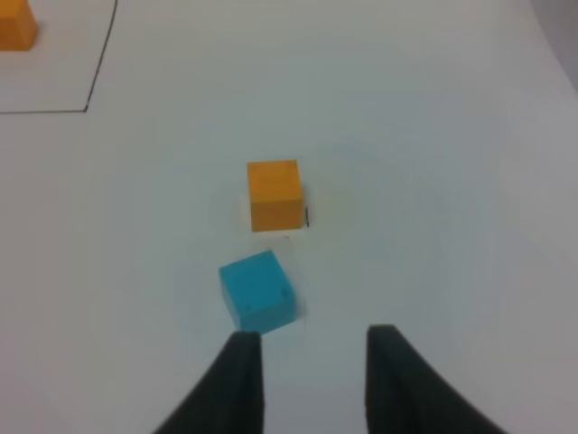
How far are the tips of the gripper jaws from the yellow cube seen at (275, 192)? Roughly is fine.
304 millimeters
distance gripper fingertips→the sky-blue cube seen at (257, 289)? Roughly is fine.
249 millimeters
